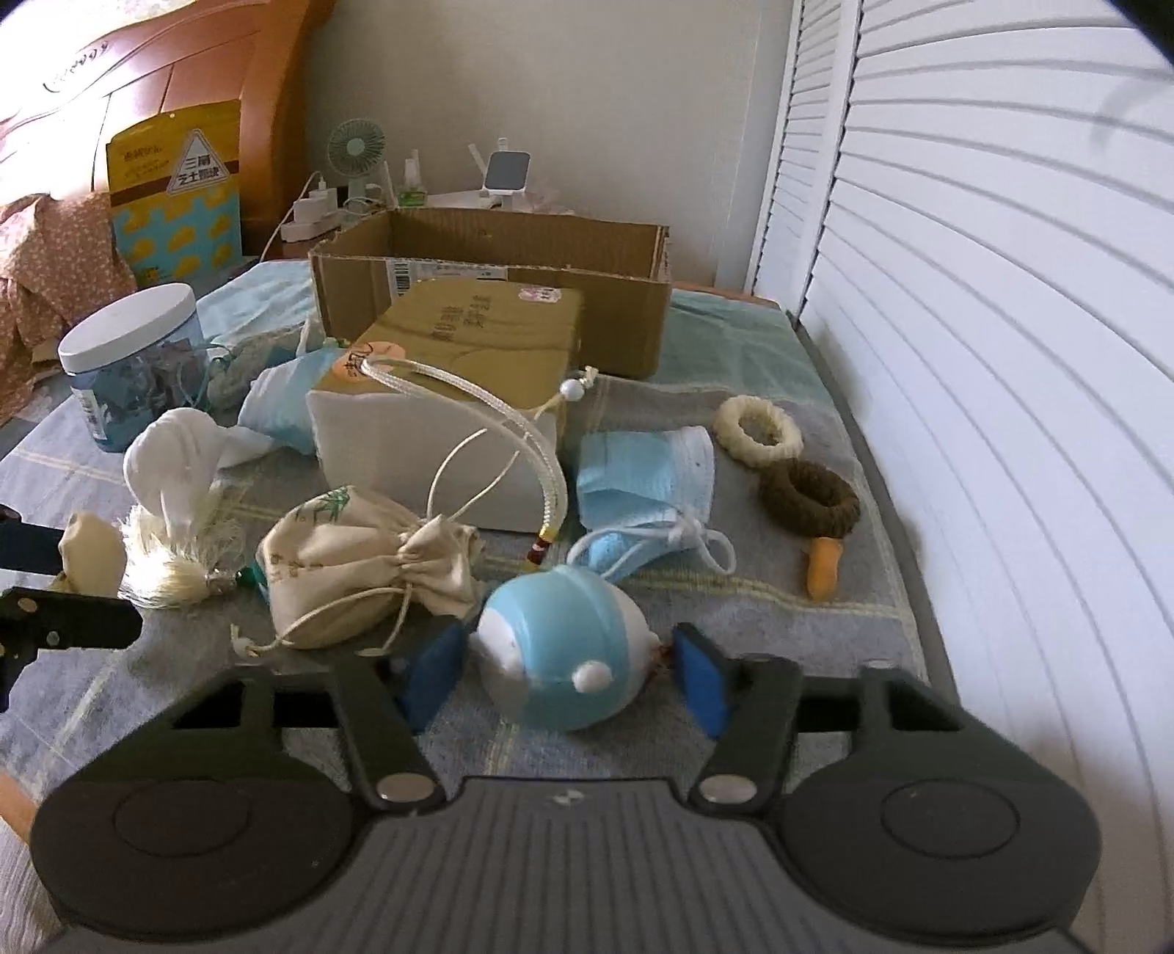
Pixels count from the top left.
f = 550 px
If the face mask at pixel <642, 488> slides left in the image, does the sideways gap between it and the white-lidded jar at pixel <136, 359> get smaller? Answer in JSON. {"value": "yes"}
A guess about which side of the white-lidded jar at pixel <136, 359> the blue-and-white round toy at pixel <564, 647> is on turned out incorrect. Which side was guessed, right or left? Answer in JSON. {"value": "left"}
